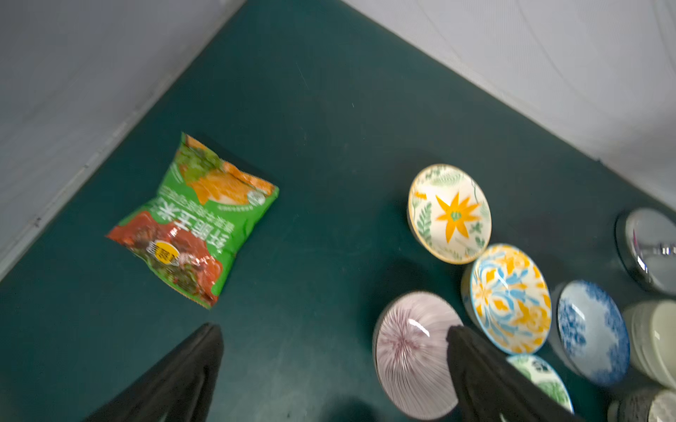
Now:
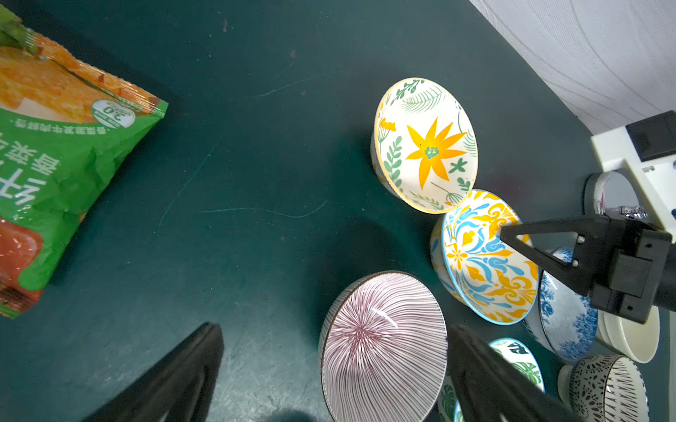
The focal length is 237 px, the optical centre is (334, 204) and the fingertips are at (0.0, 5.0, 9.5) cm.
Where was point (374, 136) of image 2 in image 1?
[409, 203]
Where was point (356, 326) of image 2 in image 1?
[398, 336]
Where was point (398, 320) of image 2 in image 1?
[431, 334]
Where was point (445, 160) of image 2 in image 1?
[467, 222]
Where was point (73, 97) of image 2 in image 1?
[239, 191]
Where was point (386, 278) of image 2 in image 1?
[418, 298]
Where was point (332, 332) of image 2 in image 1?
[380, 338]
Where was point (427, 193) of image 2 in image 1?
[451, 247]
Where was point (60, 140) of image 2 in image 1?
[235, 214]
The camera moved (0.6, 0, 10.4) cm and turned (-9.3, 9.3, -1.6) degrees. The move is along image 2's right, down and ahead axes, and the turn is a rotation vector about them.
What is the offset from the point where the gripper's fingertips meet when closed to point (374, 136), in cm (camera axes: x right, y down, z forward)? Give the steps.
Match in image 1: (409, 203)
Lens distortion: small, but non-square pixels can throw off triangulation
Estimated depth: about 20.4 cm
Right of the camera: about 3.4 cm
Down from the camera: about -5.5 cm
Offset = (right, down, depth) - fingertips = (3.4, -5.5, 20.4) - (0.0, 5.0, 9.5) = (3.4, -10.5, 10.9) cm
If I closed now, would that point be between the fingertips? no
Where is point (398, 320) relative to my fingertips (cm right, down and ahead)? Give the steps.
Match in image 1: (431, 334)
Lens distortion: small, but non-square pixels can throw off triangulation
Estimated depth: about 22.1 cm
Right of the camera: about 6.0 cm
Down from the camera: about 10.1 cm
Offset = (right, down, depth) - fingertips = (6.0, 10.1, 22.1) - (0.0, 5.0, 9.5) = (6.0, 5.1, 12.6) cm
If I closed now, would that point be between the fingertips? no
